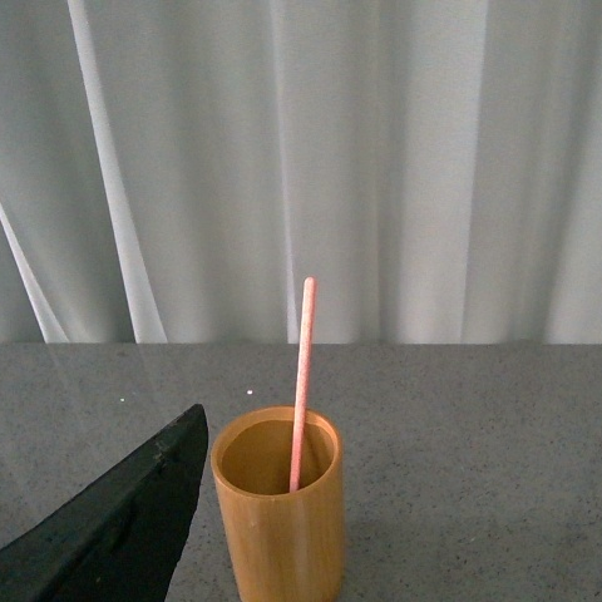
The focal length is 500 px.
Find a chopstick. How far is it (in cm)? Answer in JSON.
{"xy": [300, 378], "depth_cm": 32.2}
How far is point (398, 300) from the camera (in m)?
0.628
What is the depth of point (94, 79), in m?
0.463
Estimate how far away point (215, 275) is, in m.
0.619
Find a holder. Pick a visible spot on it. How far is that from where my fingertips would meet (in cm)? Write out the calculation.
Where the fingertips would meet: at (400, 419), depth ≈ 10.0 cm
Holder: at (279, 508), depth ≈ 27.8 cm
Forward = object depth - fingertip depth = 27.8 - 10.0 = 17.8 cm
Right of the fingertips ≈ -5.4 cm
Down from the fingertips ≈ 9.0 cm
Distance = sqrt(forward^2 + right^2 + down^2) = sqrt(17.8^2 + (-5.4)^2 + 9.0^2) = 20.7 cm
